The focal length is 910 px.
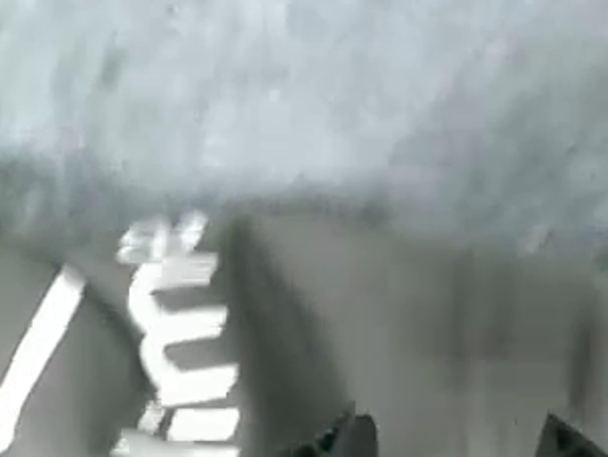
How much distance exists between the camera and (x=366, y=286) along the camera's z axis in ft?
0.507

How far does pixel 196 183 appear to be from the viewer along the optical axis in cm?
15.9

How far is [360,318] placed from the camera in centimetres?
15.3

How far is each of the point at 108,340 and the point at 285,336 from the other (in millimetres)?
29

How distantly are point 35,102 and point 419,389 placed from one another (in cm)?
7.9

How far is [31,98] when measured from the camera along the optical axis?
0.527 ft

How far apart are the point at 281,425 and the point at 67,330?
3.7cm

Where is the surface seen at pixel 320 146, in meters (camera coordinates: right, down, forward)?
(0.003, -0.014, 0.155)

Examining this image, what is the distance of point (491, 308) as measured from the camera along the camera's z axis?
0.153 meters

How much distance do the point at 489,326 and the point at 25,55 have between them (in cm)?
8.9

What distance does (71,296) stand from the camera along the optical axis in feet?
0.503

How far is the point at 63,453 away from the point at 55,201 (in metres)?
0.042

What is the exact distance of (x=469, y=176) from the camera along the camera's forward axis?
15.2cm

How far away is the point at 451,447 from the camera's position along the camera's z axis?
0.153m

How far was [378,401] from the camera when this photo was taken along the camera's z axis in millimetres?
152

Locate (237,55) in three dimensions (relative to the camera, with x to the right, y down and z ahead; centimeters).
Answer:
(-1.1, -2.8, 15.5)

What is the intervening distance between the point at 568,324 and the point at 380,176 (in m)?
0.041

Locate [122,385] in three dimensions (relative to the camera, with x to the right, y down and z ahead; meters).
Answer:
(-0.030, 0.026, 0.155)
